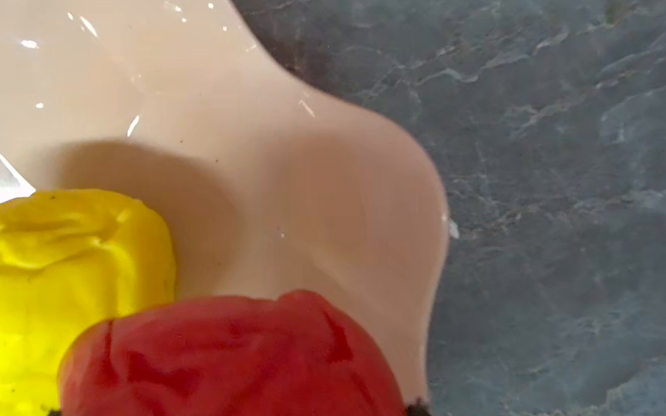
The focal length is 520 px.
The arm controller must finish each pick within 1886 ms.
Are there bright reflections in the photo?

Yes, small bright highlights show on the glossy pale surface.

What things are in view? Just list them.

Red lump, yellow lump, pale wavy-edged dish, grey marbled surface

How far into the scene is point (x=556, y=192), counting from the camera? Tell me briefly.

Seen from the camera, point (x=556, y=192) lies at a depth of 208mm.

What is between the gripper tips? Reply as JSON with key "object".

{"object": "red lump"}

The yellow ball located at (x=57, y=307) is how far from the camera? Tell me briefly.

The yellow ball located at (x=57, y=307) is at a depth of 116mm.

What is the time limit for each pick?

Each pick must finish within 1886 ms.

